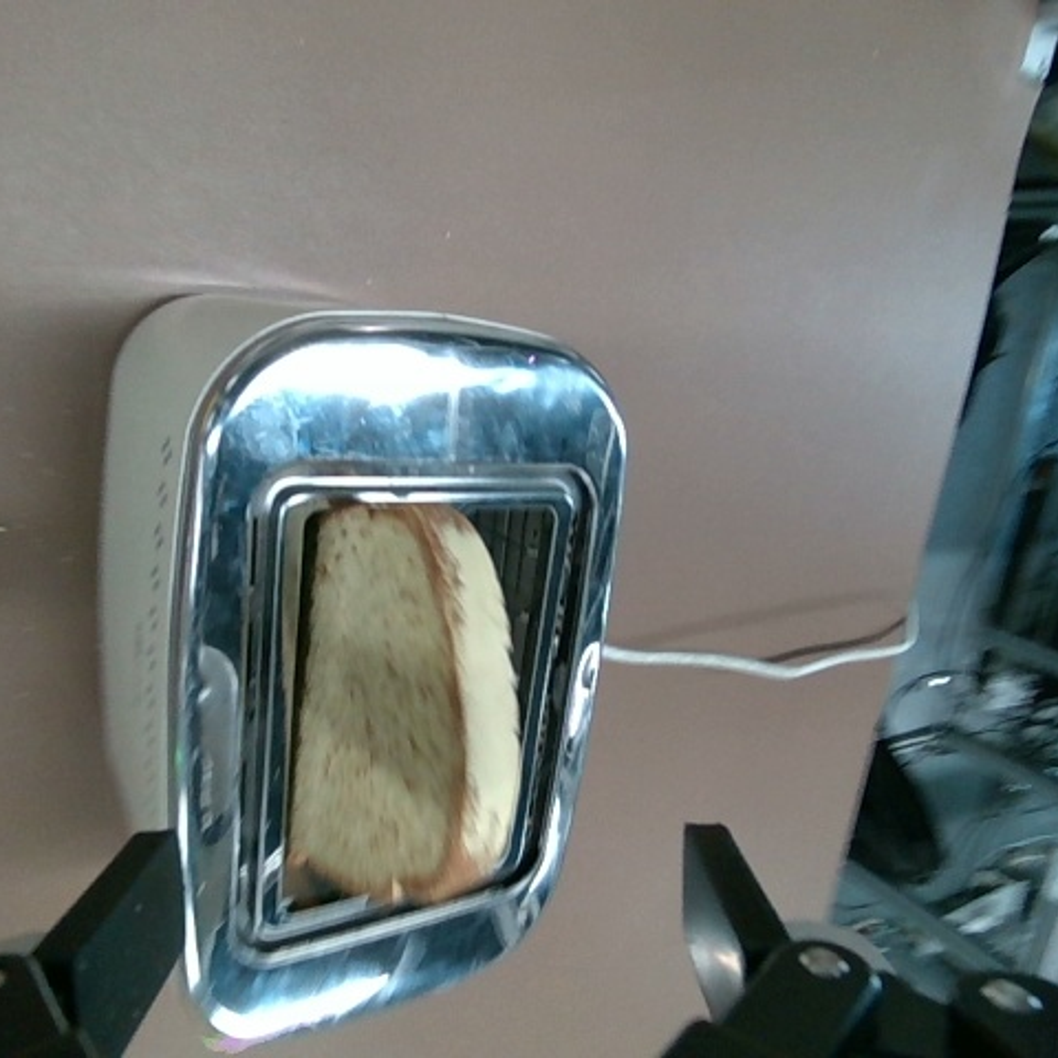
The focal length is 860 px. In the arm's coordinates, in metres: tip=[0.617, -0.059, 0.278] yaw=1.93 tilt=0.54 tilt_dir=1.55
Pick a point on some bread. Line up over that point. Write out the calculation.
Bread: pixel (395, 704)
Going straight down, the gripper lands at: (277, 644)
Error right in the picture ≈ 0.026 m
Error up in the picture ≈ -0.015 m
Picture right, in the arm's axes = (cos(yaw), sin(yaw)) = (cos(1.93), sin(1.93)) = (-0.352, 0.936)
Picture up, in the arm's axes = (-sin(yaw), cos(yaw)) = (-0.936, -0.352)
Move = error right × picture right + error up × picture up = 0.026 × (-0.352, 0.936) + (-0.015) × (-0.936, -0.352) = (0.005, 0.030) m
Goal = tip + move = (0.617, -0.059) + (0.005, 0.030) = (0.622, -0.029) m
Length of the move = √(0.005² + 0.030²) = 0.030 m
Already lined up (within 0.02 m)? 0.030 ≥ 0.02, so no
